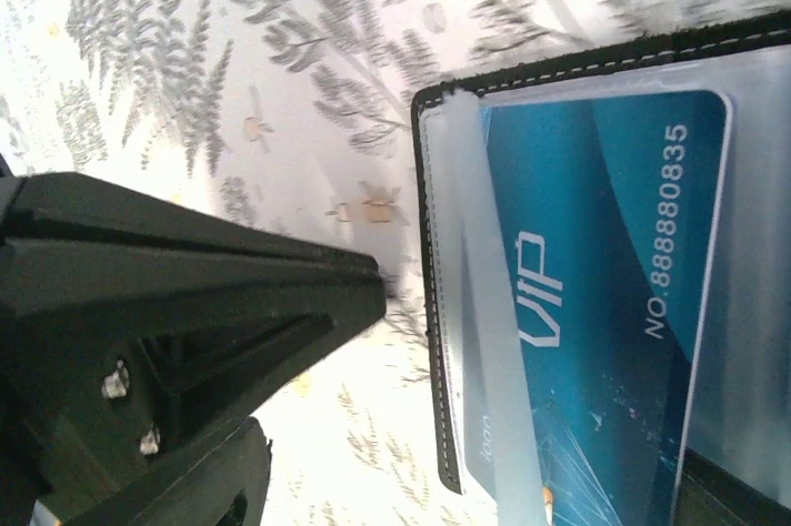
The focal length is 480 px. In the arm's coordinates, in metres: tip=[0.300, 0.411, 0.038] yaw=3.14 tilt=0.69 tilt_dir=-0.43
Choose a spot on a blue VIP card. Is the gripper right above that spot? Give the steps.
Blue VIP card: at (608, 163)
Going straight down, the gripper lands at: (481, 410)
Error right in the image ≈ 0.028 m
Error up in the image ≈ 0.053 m
Image right, in the arm's axes = (cos(yaw), sin(yaw)) = (cos(3.14), sin(3.14)) = (-1.000, 0.002)
Image up, in the arm's axes = (-sin(yaw), cos(yaw)) = (-0.002, -1.000)
Move = error right × image right + error up × image up = 0.028 × (-1.000, 0.002) + 0.053 × (-0.002, -1.000) = (-0.028, -0.053) m
Goal = tip + move = (0.300, 0.411) + (-0.028, -0.053) = (0.272, 0.358) m
Distance to move = √((-0.028)² + (-0.053)²) = 0.060 m
Lined up (within 0.02 m)? 0.060 ≥ 0.02, so no
